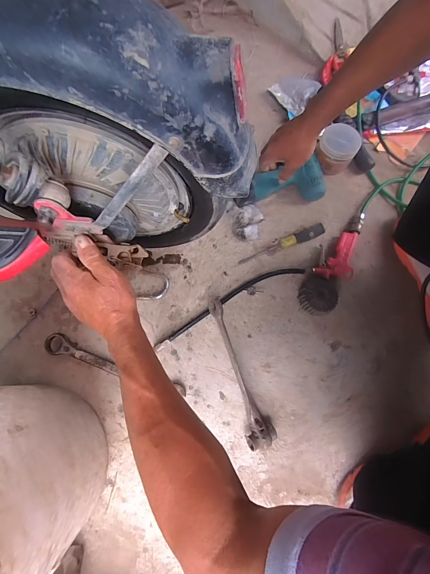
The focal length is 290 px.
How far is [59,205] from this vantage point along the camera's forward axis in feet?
0.960

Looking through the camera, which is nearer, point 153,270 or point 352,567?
point 352,567

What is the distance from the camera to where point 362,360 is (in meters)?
0.597

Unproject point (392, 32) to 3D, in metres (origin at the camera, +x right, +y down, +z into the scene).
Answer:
(0.215, -0.309, 0.352)

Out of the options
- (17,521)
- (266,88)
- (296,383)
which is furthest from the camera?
(266,88)

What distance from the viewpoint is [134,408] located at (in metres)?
0.292

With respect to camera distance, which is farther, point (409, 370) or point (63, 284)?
point (409, 370)

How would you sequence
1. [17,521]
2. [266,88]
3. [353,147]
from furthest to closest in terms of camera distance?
[266,88] → [353,147] → [17,521]

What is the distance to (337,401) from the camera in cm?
54.7

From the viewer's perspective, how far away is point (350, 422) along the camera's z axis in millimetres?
544

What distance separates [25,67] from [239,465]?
594 mm

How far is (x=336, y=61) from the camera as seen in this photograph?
0.744 meters

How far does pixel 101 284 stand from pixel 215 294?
11.04 inches

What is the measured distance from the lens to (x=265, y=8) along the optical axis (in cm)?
77.3

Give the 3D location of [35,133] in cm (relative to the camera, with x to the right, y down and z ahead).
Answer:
(-18.7, -16.0, 29.9)

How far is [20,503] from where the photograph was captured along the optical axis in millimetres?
270

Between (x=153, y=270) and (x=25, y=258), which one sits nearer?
(x=25, y=258)

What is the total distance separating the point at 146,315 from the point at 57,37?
44.4 centimetres

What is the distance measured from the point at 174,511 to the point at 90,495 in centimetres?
27.4

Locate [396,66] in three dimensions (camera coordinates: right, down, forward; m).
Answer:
(0.237, -0.288, 0.378)

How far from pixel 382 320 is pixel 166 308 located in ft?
1.540

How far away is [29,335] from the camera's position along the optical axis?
555 millimetres

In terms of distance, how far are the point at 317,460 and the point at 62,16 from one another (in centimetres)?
66.7
